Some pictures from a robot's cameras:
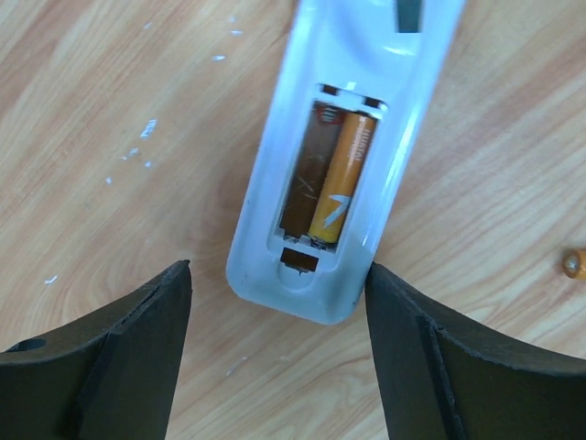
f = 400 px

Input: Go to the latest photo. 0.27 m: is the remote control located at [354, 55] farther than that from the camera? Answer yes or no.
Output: No
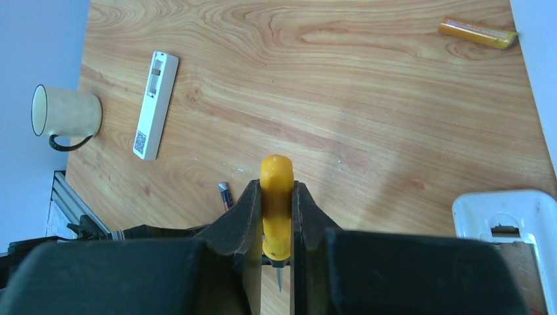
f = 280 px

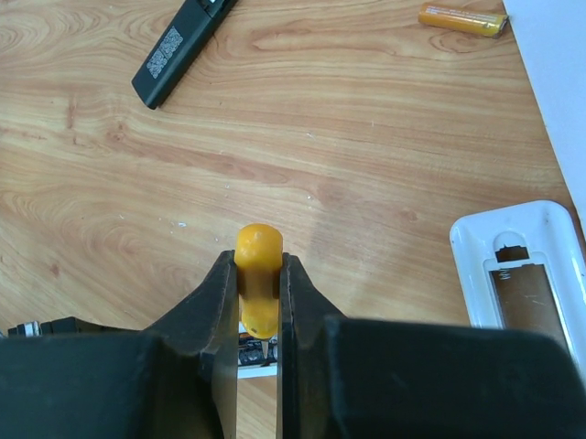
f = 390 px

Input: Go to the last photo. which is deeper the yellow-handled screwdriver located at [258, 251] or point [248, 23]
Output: Point [248, 23]
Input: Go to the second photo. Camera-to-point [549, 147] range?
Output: 0.157 m
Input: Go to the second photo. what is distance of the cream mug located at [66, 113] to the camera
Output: 0.476 m
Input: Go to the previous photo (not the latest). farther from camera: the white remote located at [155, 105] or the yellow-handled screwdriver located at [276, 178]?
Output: The white remote
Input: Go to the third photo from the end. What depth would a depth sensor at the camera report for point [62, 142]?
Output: 0.155 m
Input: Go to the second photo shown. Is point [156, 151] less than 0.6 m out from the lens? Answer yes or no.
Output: Yes
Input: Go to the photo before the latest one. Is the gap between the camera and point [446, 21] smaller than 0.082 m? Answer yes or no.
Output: No
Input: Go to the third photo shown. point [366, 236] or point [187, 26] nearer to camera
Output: Point [366, 236]
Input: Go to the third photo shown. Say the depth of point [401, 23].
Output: 0.232 m
